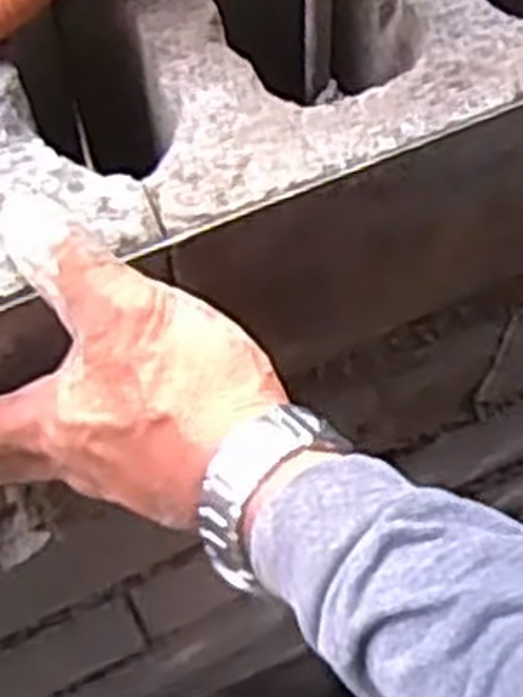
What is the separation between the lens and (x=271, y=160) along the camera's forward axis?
431 mm

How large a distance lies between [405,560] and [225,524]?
0.228 ft

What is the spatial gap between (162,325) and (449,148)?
0.138 m

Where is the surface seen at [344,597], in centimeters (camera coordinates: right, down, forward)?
(2.5, 7.0, 34.3)

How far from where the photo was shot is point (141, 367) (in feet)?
1.288

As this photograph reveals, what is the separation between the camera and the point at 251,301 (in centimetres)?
49.7

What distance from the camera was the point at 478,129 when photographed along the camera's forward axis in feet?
1.463

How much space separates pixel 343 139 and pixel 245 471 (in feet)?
0.445

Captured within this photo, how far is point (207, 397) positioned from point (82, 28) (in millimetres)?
191

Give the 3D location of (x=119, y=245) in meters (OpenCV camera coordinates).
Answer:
(-0.051, -0.037, 0.420)

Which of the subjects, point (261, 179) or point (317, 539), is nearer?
point (317, 539)

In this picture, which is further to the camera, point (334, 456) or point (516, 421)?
point (516, 421)

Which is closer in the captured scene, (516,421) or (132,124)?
(132,124)

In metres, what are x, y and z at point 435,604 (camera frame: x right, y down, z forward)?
(0.048, 0.070, 0.328)

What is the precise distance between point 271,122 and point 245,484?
144 millimetres

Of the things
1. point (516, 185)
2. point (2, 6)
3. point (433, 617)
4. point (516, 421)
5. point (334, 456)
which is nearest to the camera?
point (433, 617)

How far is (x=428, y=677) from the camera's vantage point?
0.326m

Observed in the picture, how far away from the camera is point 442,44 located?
45.3 cm

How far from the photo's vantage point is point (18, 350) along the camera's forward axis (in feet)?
1.455

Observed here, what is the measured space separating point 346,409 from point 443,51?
0.924 feet

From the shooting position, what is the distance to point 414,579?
33.5cm

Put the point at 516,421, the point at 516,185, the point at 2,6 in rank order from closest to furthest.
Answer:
the point at 2,6 → the point at 516,185 → the point at 516,421

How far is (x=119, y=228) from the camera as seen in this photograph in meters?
0.422
